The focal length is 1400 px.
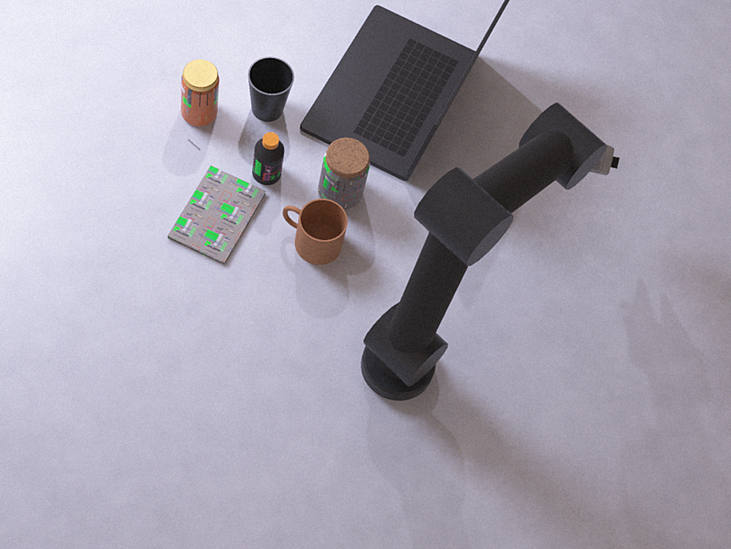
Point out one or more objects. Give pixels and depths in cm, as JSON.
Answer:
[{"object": "cup", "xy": [269, 87], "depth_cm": 276.2}, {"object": "book", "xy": [217, 214], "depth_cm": 264.0}]

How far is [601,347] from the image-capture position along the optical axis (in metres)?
2.629

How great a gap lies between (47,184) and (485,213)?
3.181 feet

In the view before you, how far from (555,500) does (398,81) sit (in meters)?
0.900

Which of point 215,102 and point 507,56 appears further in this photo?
point 507,56

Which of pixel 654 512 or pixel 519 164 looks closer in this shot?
pixel 519 164

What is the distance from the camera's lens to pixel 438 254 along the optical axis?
2.140 meters

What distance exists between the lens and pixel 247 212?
265.0cm

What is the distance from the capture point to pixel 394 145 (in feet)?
9.044

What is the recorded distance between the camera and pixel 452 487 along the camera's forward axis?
2.467 m

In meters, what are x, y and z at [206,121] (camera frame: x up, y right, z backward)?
(0.297, -0.308, -2.719)

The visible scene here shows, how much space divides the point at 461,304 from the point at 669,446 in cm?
46.0

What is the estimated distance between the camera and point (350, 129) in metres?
2.762

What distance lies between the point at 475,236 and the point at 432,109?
810mm

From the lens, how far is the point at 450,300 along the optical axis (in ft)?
7.469

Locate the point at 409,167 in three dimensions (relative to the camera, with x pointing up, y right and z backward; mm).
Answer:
(209, 86, -2739)

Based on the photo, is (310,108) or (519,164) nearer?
(519,164)

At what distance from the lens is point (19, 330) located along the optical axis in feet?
8.189
